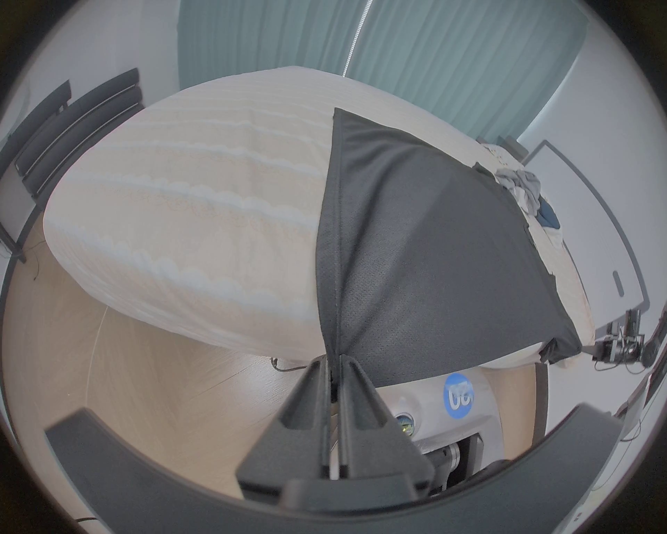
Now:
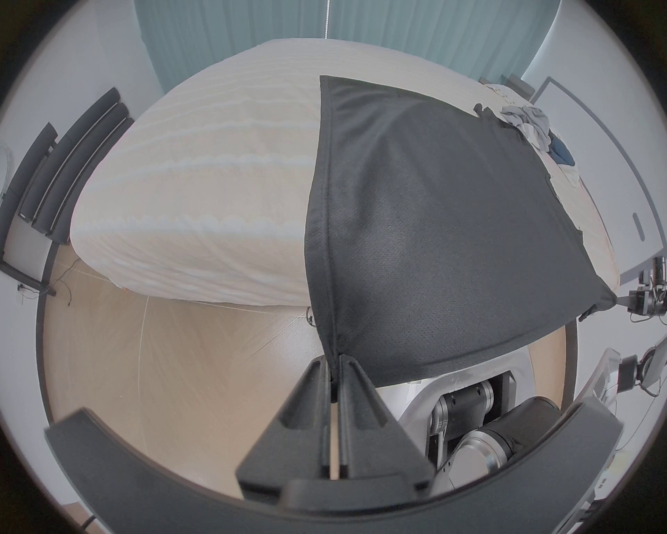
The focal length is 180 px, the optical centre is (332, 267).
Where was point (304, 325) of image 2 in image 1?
[268, 367]
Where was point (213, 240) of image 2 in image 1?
[171, 288]
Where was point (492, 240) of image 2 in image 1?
[477, 323]
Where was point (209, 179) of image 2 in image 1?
[179, 214]
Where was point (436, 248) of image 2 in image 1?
[419, 337]
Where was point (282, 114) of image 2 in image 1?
[279, 149]
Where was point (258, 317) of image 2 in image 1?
[219, 351]
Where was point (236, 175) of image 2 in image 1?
[208, 216]
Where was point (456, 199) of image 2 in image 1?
[446, 278]
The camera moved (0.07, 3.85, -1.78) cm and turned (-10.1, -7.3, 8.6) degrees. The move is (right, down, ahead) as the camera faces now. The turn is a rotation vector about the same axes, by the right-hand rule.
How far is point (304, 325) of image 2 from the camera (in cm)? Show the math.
Match in image 1: (268, 367)
Lens distortion: too large to triangulate
Depth by eye ≈ 51.3 cm
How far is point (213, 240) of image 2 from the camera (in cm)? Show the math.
Match in image 1: (171, 288)
Lens distortion: too large to triangulate
Depth by eye ≈ 15.1 cm
